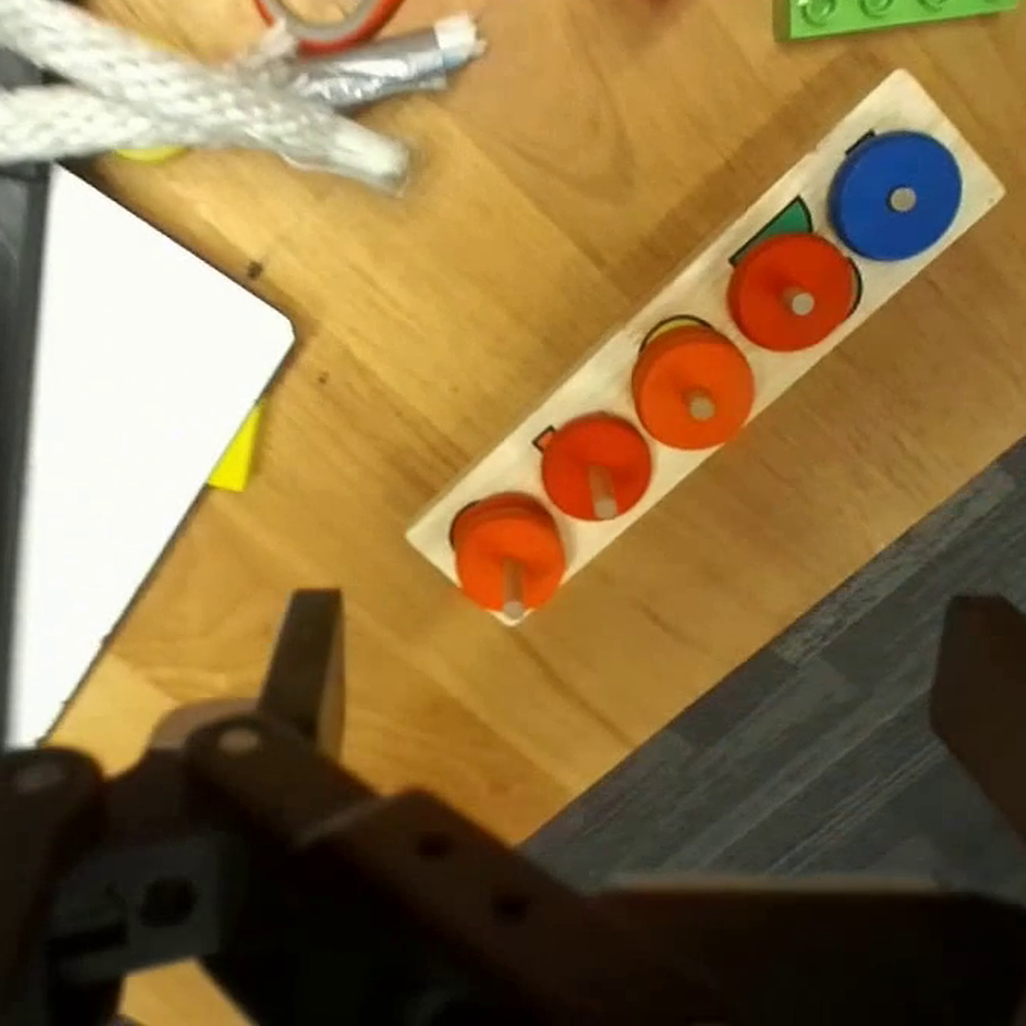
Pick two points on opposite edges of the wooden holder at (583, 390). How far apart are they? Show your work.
Real size ≈ 21.5 cm
Edges: (460, 589), (956, 128)
Size in the image = sqrt((956 - 460)^2 + (589 - 128)^2) = 677 px
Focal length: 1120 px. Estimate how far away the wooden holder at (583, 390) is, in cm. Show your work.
Depth = focal length * real size / size in the image = 1120 * 21.5 / 677 = 35.6 cm
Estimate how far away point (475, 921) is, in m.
0.083
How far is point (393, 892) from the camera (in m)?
0.086
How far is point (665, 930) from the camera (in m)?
0.088
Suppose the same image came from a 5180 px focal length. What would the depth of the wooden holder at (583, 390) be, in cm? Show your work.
Depth = focal length * real size / size in the image = 5180 * 21.5 / 677 = 164.5 cm
